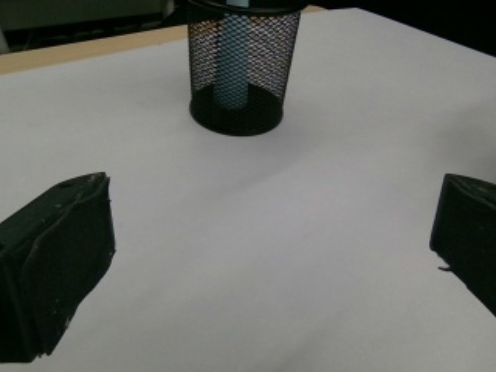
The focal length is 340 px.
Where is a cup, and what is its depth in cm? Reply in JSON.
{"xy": [236, 73], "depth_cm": 23.8}
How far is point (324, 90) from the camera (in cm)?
35.0
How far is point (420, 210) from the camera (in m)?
0.233
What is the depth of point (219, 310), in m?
0.166
